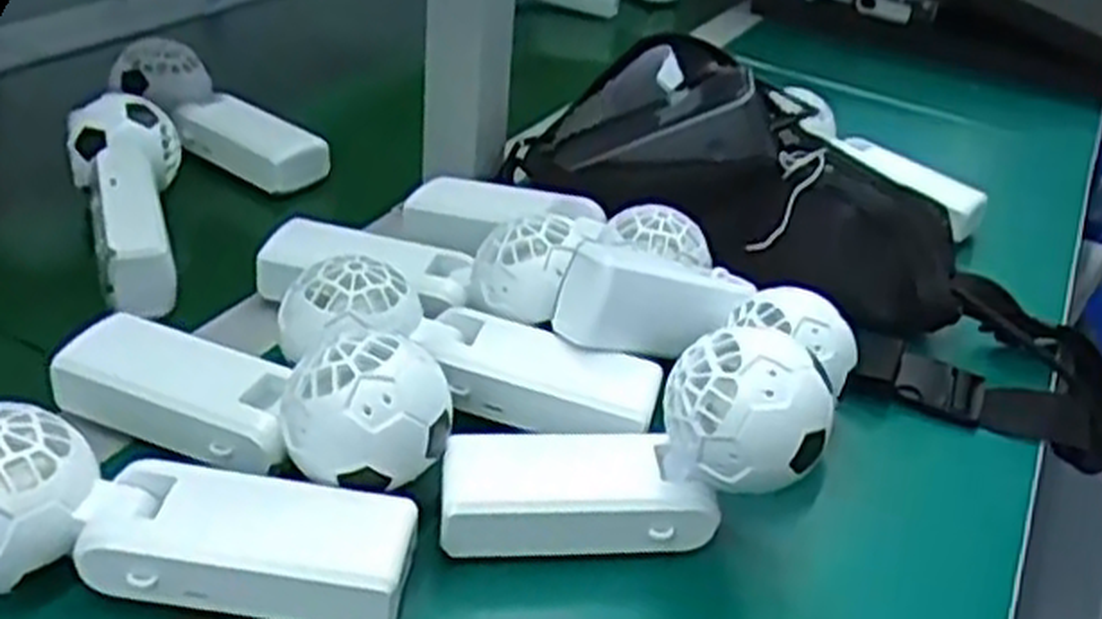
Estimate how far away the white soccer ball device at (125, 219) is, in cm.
53.9
